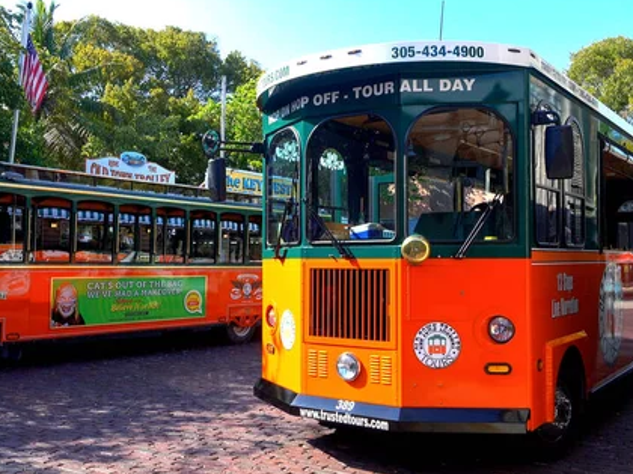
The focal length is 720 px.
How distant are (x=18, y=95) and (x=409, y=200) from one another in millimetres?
9439

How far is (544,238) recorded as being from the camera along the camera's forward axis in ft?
17.4

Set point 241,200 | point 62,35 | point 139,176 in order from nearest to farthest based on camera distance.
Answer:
point 241,200 → point 139,176 → point 62,35

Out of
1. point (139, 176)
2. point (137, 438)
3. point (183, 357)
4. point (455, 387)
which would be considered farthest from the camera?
point (139, 176)

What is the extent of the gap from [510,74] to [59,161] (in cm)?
2407

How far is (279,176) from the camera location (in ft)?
20.2

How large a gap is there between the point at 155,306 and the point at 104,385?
10.2 feet

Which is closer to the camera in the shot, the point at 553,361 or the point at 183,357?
the point at 553,361

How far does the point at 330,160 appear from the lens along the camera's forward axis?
5.82 m

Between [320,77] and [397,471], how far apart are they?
10.1 ft

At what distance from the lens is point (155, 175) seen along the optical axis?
22.5 m

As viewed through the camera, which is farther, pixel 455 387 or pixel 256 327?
pixel 256 327

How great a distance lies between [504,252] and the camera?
504cm

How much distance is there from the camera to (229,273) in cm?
1366

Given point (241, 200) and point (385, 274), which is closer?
point (385, 274)

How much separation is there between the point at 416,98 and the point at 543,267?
1535 millimetres

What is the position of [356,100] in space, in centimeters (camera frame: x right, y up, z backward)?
(30, 104, -547)

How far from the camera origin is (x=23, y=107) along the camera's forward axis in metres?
13.1

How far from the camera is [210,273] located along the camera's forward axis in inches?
522

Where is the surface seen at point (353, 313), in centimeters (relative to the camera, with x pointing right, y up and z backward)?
(27, -57, -534)

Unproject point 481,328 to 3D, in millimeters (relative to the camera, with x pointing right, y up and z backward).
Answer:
(1154, -643, -5026)

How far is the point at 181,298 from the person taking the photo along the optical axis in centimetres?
1268

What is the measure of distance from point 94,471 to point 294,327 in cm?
191
